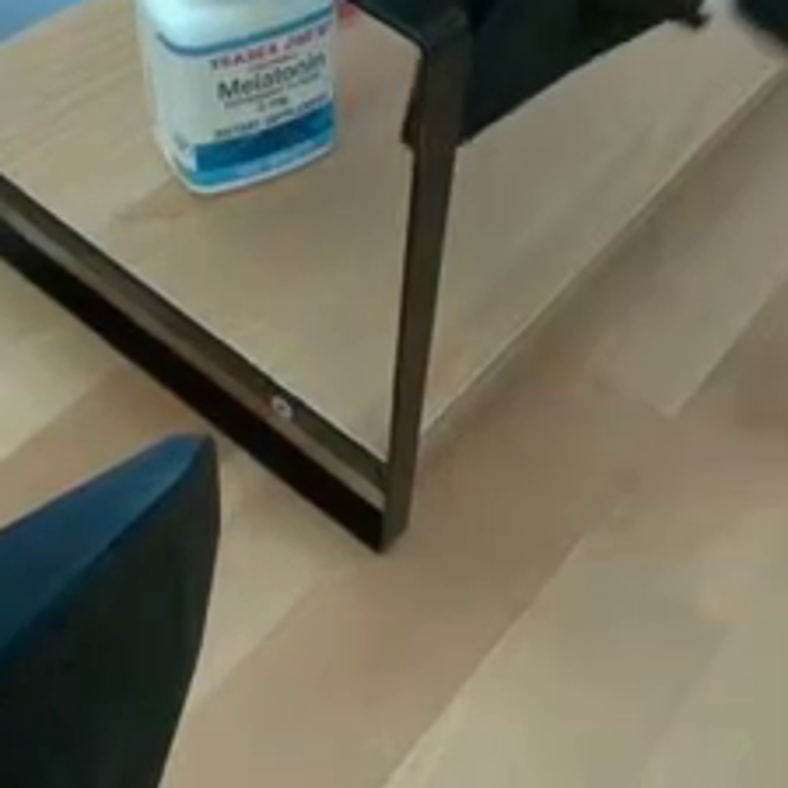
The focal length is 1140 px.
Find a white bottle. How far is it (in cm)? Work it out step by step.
Location: (243, 36)
Opposite edges: (145, 47), (334, 47)
Size in the image = 334 - 145 = 189 px
Physical size ~ 5.2 cm
Distance = focal length * physical size / size in the image = 1140 * 5.2 / 189 = 31.4 cm
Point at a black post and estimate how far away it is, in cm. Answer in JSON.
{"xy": [425, 194], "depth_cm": 20.7}
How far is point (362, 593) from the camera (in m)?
0.31
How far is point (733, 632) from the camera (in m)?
0.31
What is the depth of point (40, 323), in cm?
35.6
